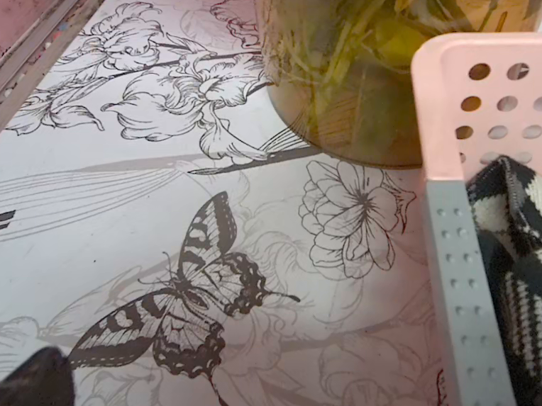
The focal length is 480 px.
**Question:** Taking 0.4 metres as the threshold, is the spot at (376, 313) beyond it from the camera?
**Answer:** No

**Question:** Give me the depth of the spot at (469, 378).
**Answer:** Approximately 0.106 metres

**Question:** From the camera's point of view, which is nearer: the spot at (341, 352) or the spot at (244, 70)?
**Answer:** The spot at (341, 352)

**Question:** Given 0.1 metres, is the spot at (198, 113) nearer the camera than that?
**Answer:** No

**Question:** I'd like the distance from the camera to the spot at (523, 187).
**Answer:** Approximately 0.190 metres

